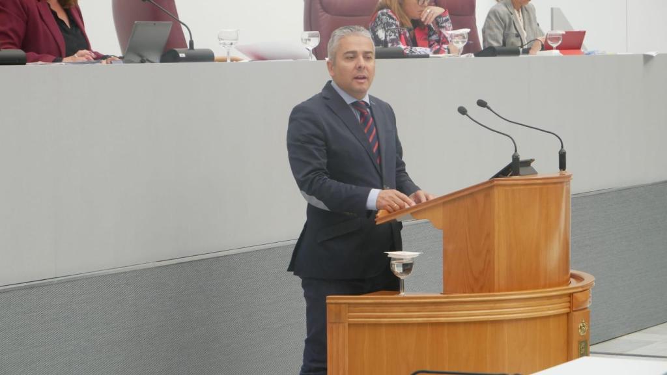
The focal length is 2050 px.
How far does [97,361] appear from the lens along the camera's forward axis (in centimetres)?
653

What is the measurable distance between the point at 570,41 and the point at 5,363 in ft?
16.5

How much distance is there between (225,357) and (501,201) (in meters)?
2.23

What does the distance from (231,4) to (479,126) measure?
402cm

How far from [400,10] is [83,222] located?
3.97 metres

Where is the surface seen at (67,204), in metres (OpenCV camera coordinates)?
(-0.83, 0.05, 6.40)

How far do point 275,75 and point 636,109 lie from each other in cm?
347

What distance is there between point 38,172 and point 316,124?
100 centimetres

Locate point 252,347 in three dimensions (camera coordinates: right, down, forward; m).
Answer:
(-0.30, 0.58, 7.46)

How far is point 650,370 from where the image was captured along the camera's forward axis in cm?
345

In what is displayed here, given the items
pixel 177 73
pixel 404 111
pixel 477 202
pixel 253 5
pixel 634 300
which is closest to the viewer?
pixel 477 202

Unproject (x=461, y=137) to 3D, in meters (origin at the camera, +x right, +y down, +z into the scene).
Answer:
(0.56, -0.22, 9.02)

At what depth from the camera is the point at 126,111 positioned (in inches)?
264

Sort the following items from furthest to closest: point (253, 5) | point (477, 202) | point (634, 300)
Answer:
point (253, 5), point (634, 300), point (477, 202)

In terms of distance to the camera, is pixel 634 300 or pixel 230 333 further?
pixel 634 300

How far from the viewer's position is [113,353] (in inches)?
260

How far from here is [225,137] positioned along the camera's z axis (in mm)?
7312

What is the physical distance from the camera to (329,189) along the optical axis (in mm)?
5594

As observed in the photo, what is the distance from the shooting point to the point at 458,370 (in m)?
5.24

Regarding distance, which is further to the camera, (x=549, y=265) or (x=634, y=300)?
(x=634, y=300)

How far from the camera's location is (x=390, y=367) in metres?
5.30

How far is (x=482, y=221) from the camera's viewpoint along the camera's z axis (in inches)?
210

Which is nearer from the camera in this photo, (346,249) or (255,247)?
(346,249)
